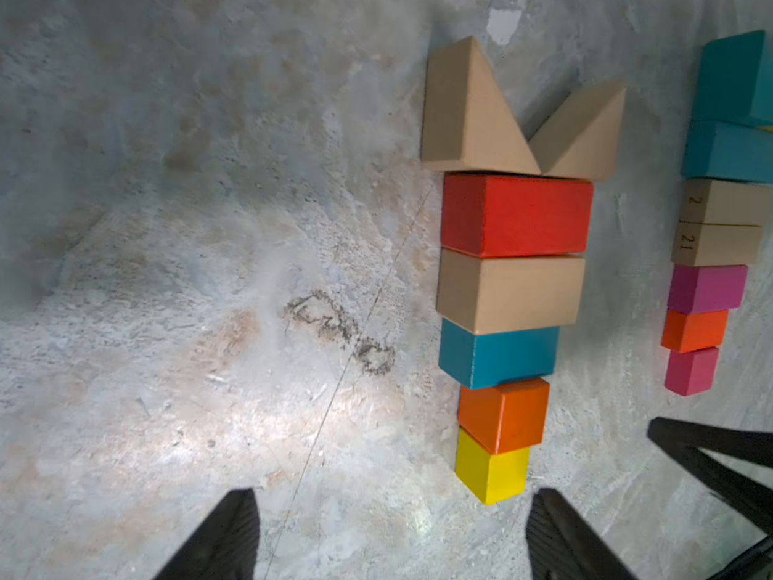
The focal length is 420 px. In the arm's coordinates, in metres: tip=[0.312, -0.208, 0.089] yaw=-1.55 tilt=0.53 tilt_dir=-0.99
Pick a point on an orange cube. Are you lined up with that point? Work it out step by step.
Orange cube: pixel (502, 413)
Going straight down, the gripper lands at: (300, 370)
Gap right in the image ≈ 0.082 m
Gap up in the image ≈ -0.025 m
Image right, in the arm's axes = (cos(yaw), sin(yaw)) = (cos(-1.55), sin(-1.55)) = (0.021, -1.000)
Image up, in the arm's axes = (-sin(yaw), cos(yaw)) = (1.000, 0.021)
Move = gap right * image right + gap up * image up = 0.082 * (0.021, -1.000) + (-0.025) * (1.000, 0.021) = (-0.023, -0.083) m
New position = tip + move = (0.312, -0.208) + (-0.023, -0.083) = (0.289, -0.291) m
Distance to move = sqrt((-0.023)^2 + (-0.083)^2) = 0.086 m
Lined up (within 0.02 m)? 0.086 >= 0.02, so no
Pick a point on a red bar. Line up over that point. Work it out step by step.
Red bar: pixel (505, 215)
Going straight down, the gripper lands at: (300, 370)
Gap right in the image ≈ 0.076 m
Gap up in the image ≈ 0.056 m
Image right, in the arm's axes = (cos(yaw), sin(yaw)) = (cos(-1.55), sin(-1.55)) = (0.021, -1.000)
Image up, in the arm's axes = (-sin(yaw), cos(yaw)) = (1.000, 0.021)
Move = gap right * image right + gap up * image up = 0.076 * (0.021, -1.000) + 0.056 * (1.000, 0.021) = (0.058, -0.075) m
New position = tip + move = (0.312, -0.208) + (0.058, -0.075) = (0.370, -0.283) m
Distance to move = sqrt(0.058^2 + (-0.075)^2) = 0.095 m
Lined up before moving (within 0.02 m)? 0.095 >= 0.02, so no
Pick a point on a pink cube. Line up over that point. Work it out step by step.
Pink cube: pixel (707, 290)
Going straight down, the gripper lands at: (300, 370)
Gap right in the image ≈ 0.257 m
Gap up in the image ≈ 0.006 m
Image right, in the arm's axes = (cos(yaw), sin(yaw)) = (cos(-1.55), sin(-1.55)) = (0.021, -1.000)
Image up, in the arm's axes = (-sin(yaw), cos(yaw)) = (1.000, 0.021)
Move = gap right * image right + gap up * image up = 0.257 * (0.021, -1.000) + 0.006 * (1.000, 0.021) = (0.011, -0.257) m
New position = tip + move = (0.312, -0.208) + (0.011, -0.257) = (0.323, -0.465) m
Distance to move = sqrt(0.011^2 + (-0.257)^2) = 0.257 m
Lined up before moving (within 0.02 m)? 0.257 >= 0.02, so no
